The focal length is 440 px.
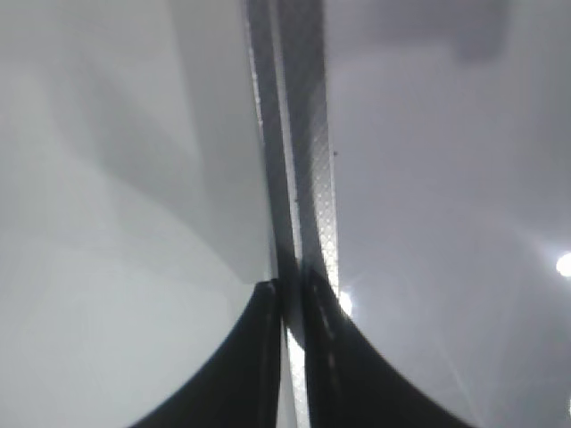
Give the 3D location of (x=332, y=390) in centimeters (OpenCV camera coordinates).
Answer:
(0.7, 3.1, 7.1)

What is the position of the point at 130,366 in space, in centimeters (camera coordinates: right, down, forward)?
(-5.5, 5.9, 15.6)

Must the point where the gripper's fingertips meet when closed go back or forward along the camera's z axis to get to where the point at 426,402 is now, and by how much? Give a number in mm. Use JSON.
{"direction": "back", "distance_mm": 52}

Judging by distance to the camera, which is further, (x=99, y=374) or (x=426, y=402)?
(x=99, y=374)

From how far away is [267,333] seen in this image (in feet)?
0.294

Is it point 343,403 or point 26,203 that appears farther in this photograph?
point 26,203

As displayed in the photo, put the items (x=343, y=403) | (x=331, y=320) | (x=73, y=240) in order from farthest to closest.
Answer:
1. (x=73, y=240)
2. (x=331, y=320)
3. (x=343, y=403)

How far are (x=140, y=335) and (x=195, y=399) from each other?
92 millimetres

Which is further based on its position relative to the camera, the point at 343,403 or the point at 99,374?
the point at 99,374

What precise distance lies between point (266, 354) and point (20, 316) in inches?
4.05

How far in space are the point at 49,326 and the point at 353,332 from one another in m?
0.109

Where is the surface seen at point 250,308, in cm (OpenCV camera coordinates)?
(-0.8, 2.5, 10.1)

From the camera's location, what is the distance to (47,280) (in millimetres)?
139

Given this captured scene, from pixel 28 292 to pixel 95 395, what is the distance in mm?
48

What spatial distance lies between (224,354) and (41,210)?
0.081m

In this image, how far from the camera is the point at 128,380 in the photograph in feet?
0.521

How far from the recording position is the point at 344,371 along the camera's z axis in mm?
76

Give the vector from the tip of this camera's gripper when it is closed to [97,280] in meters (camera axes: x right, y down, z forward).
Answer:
(-0.063, -0.009, 0.021)

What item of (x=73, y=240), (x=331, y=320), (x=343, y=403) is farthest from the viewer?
(x=73, y=240)

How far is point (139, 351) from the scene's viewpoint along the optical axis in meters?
0.154

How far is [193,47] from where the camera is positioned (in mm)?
113

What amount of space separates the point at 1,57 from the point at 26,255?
0.059 metres

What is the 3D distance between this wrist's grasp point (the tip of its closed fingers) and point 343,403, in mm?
54

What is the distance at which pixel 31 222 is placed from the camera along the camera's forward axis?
0.131m

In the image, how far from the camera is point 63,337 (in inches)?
5.87

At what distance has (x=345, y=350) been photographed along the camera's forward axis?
8.3 cm
